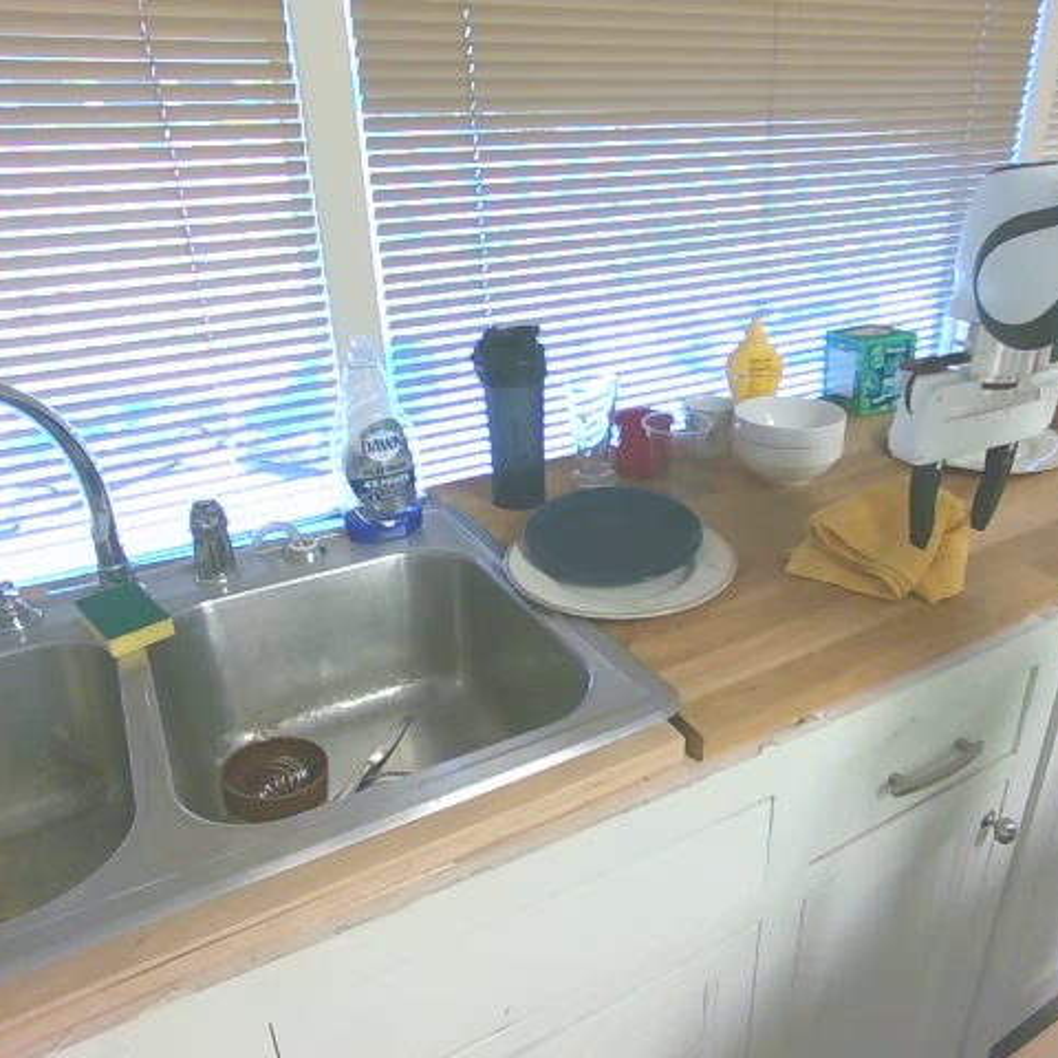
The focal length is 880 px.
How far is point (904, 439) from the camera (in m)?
0.799
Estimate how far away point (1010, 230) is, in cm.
65.7
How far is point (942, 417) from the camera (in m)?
0.796
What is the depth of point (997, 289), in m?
0.662
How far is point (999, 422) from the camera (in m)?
0.838
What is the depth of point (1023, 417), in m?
0.854
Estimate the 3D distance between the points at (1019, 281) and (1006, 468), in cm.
28.8
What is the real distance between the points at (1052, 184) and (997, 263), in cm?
12.5
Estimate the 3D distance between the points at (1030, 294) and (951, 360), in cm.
14.8
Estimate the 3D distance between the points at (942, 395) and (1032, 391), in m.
0.136
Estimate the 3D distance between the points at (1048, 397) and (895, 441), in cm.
18.4
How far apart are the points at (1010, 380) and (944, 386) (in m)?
0.075
